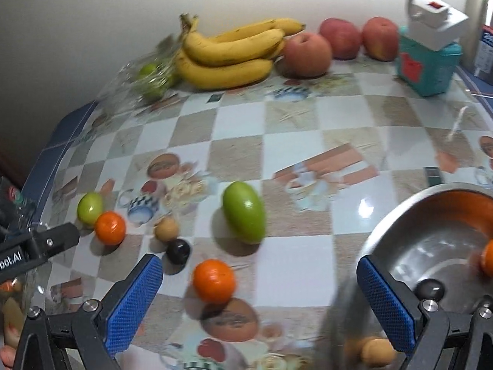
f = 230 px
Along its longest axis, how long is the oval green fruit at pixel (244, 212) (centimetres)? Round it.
About 6 cm.

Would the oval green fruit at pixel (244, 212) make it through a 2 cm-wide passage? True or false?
False.

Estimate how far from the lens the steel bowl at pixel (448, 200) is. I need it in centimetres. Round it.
About 15 cm.

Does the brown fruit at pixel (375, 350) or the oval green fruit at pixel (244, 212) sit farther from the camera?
The oval green fruit.

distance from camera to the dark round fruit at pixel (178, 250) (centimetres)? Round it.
About 20 cm.

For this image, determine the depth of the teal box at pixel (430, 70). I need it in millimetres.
About 212 mm.

